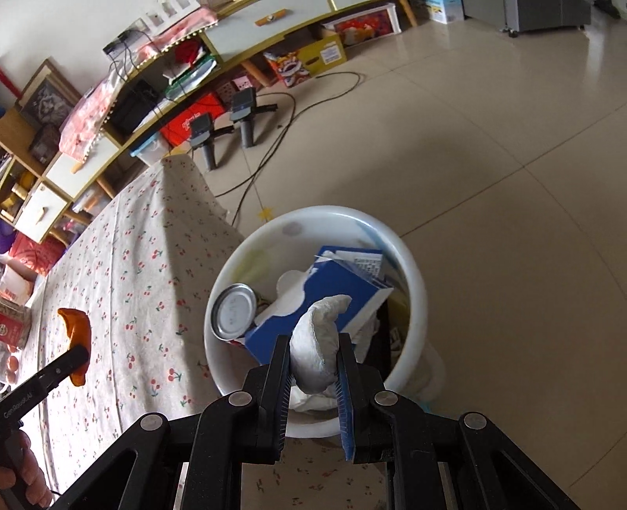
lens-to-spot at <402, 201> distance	23.6 inches.
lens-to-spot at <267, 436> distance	2.5 inches.
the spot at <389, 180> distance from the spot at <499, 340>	16.8 inches.
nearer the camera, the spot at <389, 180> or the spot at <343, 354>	The spot at <343, 354>.
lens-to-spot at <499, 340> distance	16.2 inches.
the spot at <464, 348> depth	17.0 inches.
